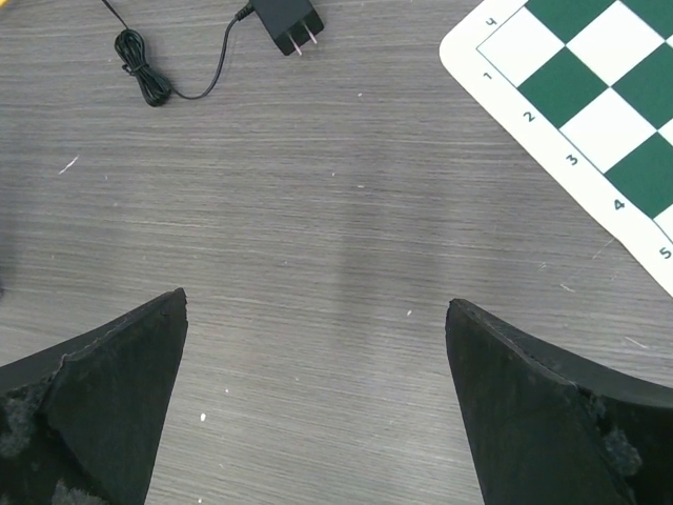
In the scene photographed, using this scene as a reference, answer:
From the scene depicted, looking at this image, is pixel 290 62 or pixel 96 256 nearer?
pixel 290 62

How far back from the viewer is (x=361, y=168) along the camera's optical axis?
31.4 cm

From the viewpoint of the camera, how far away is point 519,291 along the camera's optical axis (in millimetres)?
285

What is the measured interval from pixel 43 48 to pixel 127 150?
0.14 meters

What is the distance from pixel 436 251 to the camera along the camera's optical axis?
0.30m

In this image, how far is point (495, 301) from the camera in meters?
0.29

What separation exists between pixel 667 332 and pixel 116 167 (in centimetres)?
40.1

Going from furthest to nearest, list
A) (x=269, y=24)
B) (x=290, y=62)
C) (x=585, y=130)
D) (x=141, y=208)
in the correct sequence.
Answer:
1. (x=141, y=208)
2. (x=290, y=62)
3. (x=269, y=24)
4. (x=585, y=130)

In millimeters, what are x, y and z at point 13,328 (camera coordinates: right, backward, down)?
(-287, -389, 68)

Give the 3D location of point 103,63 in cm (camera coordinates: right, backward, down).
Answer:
(-19.7, -37.5, -16.0)

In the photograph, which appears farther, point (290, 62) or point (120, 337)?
point (290, 62)

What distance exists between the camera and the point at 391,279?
0.30 m

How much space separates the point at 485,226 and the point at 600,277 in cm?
7.2

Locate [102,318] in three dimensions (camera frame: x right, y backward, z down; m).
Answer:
(-0.192, -0.364, 0.054)

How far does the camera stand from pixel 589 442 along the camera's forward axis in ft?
0.23

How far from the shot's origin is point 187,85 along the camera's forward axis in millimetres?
352

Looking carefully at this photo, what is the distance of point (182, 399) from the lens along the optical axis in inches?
13.46

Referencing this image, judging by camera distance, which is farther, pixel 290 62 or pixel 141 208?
pixel 141 208

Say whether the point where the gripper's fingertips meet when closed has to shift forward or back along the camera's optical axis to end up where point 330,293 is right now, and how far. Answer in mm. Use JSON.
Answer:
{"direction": "forward", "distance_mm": 167}

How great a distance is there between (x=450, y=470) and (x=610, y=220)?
18.2 centimetres

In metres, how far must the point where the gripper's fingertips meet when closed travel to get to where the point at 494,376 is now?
0.06

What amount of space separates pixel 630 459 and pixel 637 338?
24.8 cm

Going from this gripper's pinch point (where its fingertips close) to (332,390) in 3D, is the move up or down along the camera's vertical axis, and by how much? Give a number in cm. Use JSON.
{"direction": "down", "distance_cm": 7.8}

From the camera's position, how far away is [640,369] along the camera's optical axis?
0.874ft

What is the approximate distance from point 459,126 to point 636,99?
101mm

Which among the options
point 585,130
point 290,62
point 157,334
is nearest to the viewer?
point 157,334

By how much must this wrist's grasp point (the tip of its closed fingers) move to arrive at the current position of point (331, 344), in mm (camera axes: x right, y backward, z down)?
(5, -165, 46)
